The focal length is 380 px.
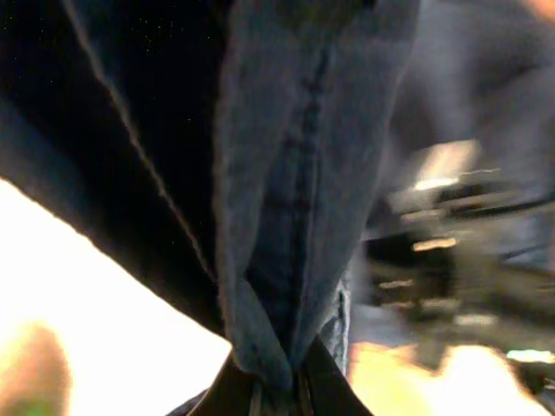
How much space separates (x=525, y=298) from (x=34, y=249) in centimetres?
29.0

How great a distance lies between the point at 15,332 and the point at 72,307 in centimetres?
3.6

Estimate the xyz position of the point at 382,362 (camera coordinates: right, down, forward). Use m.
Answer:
(0.105, 0.155, 0.375)

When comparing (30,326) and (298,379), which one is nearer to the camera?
(298,379)

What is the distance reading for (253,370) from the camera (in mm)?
70

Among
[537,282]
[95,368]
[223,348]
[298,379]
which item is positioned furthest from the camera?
[223,348]

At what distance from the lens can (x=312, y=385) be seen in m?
0.06

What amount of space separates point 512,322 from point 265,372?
191mm

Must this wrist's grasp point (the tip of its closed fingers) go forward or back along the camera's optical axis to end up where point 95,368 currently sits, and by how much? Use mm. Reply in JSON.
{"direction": "forward", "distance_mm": 172}

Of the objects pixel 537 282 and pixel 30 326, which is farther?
pixel 30 326

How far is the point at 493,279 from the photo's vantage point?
21.4 centimetres

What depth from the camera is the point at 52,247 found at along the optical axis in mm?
234

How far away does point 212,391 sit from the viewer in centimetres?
6.3

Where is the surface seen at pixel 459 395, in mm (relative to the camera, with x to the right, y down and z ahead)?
(216, 223, 441)

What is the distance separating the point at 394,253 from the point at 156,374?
0.656ft

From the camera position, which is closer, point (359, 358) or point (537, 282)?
point (537, 282)

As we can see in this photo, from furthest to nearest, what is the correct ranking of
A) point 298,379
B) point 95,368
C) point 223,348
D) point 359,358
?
1. point 359,358
2. point 223,348
3. point 95,368
4. point 298,379

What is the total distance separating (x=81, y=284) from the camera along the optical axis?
0.809 ft

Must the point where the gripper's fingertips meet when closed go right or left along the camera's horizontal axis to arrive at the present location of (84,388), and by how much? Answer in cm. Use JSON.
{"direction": "left", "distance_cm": 13.8}

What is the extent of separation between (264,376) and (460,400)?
0.48 m

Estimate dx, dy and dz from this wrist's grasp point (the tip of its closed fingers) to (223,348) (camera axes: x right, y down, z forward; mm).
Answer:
(-43, 79, 206)

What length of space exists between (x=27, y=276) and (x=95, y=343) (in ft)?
0.22

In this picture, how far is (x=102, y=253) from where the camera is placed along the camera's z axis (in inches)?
9.60

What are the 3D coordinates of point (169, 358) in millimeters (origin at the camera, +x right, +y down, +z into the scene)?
(-83, 115, 286)

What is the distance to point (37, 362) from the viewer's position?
25.1cm

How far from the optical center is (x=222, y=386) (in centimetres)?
6.4

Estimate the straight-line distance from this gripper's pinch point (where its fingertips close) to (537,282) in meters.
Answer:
0.19
